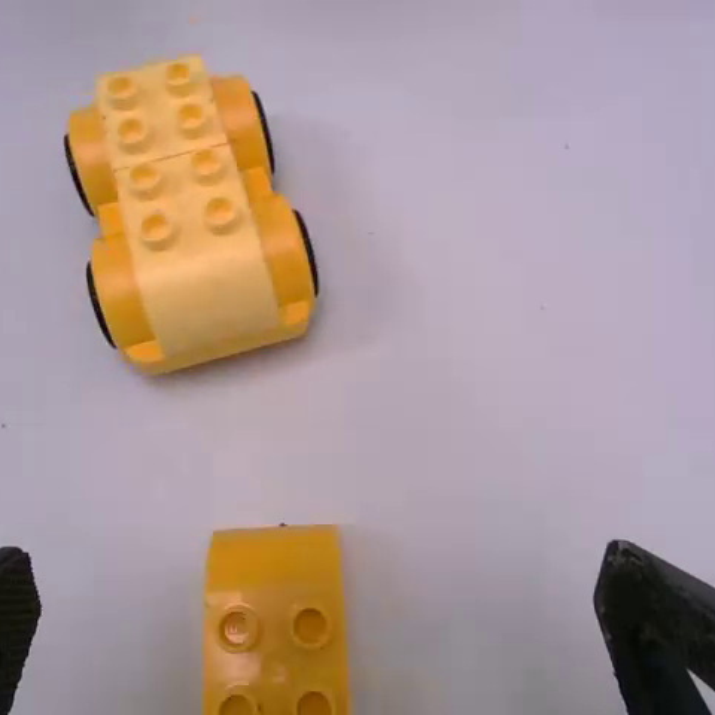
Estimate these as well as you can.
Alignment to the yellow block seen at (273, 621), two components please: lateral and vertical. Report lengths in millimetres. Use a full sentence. To face the yellow block seen at (273, 621) head-on, the hand should translate 9 mm to the left and 30 mm down.
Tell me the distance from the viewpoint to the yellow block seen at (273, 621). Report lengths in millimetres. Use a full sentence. The yellow block seen at (273, 621) sits 123 mm from the camera.
